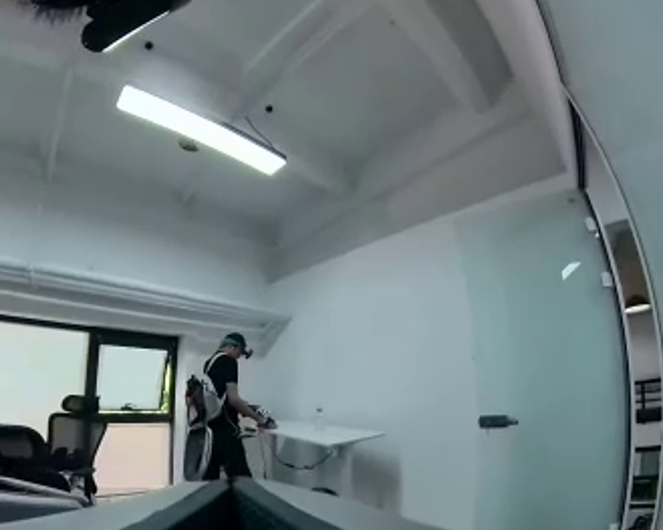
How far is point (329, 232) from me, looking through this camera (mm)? Around 3198 millimetres.
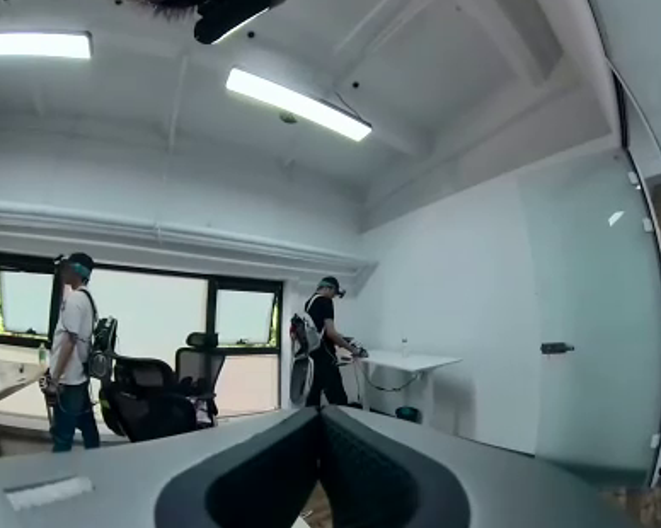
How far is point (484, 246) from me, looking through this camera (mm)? Around 2096 millimetres.
